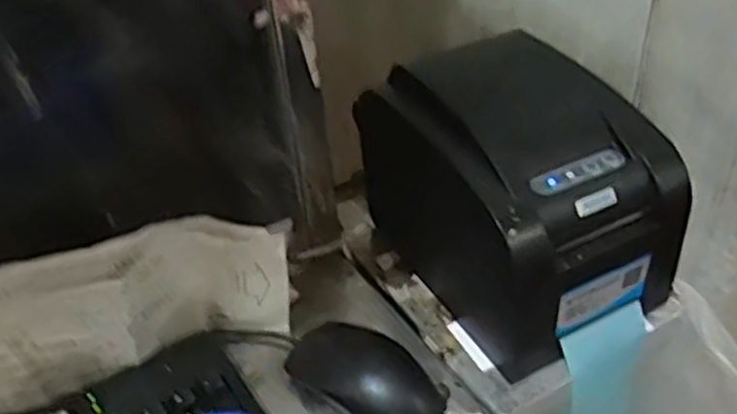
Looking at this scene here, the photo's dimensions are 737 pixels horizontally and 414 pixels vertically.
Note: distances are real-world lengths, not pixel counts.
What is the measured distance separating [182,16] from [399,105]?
35.8 centimetres

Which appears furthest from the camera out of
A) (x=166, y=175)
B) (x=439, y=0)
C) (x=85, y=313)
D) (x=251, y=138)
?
(x=439, y=0)

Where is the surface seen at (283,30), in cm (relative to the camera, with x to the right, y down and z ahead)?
(-5.1, -11.1, 51.5)

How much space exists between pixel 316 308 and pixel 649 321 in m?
0.253

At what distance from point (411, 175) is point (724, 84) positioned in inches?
11.02

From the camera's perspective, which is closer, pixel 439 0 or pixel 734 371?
pixel 734 371

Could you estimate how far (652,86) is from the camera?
26.61 inches

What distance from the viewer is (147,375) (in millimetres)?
525

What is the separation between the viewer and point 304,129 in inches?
21.94

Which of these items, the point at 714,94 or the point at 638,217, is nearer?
the point at 638,217

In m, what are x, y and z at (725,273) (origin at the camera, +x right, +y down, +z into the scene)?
(0.340, 0.062, 0.698)

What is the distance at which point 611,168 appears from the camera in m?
0.496

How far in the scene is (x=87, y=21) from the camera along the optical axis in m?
0.964

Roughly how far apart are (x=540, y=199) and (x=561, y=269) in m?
0.047

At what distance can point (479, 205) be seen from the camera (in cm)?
47.4

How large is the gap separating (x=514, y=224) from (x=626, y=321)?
0.502 ft

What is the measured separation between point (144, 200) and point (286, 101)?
21.0 cm

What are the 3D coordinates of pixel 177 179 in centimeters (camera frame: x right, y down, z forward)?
(-16.2, -2.2, 70.8)

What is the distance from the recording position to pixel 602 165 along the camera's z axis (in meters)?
0.497

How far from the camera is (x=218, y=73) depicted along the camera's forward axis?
2.687ft

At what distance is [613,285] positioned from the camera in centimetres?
51.6

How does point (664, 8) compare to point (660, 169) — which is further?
point (664, 8)

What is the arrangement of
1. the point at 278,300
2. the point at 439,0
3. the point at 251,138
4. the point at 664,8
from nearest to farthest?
1. the point at 278,300
2. the point at 664,8
3. the point at 251,138
4. the point at 439,0
